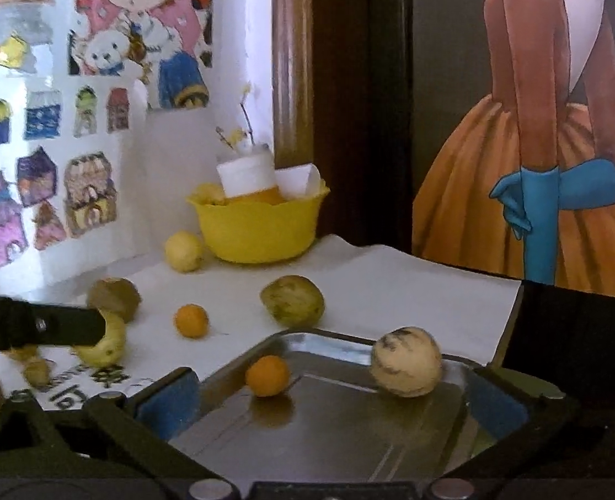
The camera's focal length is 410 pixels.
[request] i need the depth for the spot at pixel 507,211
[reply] 0.705 metres.
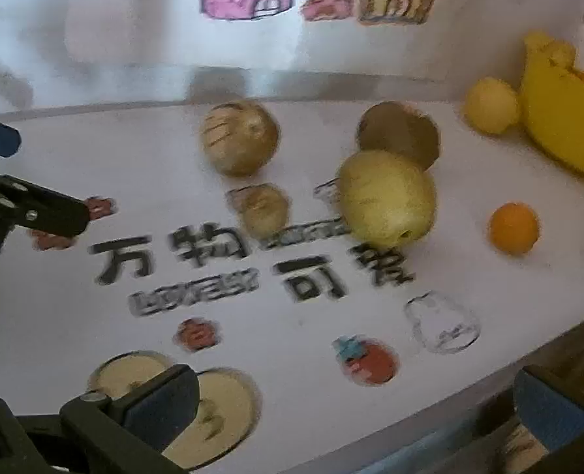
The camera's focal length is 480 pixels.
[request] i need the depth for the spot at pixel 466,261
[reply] 0.294 metres.
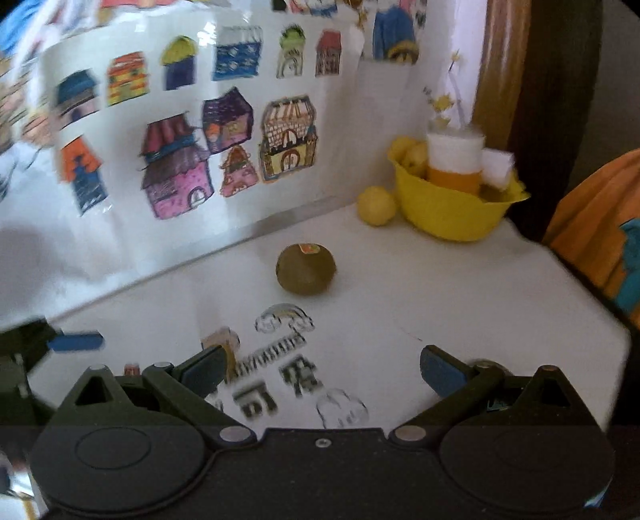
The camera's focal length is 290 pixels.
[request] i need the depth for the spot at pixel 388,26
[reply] 0.299 metres.
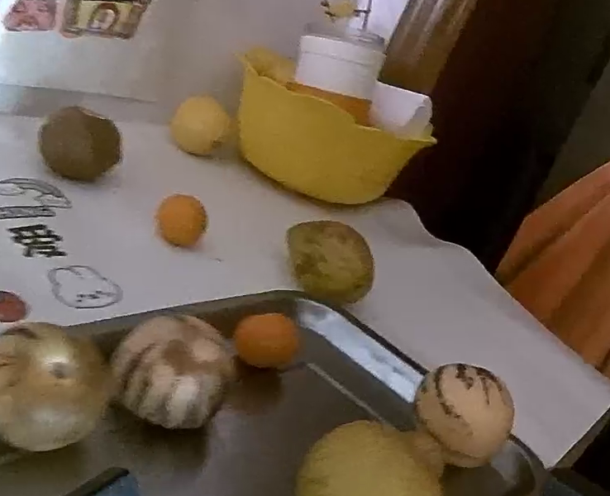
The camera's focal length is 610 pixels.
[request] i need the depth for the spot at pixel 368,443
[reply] 0.219 metres.
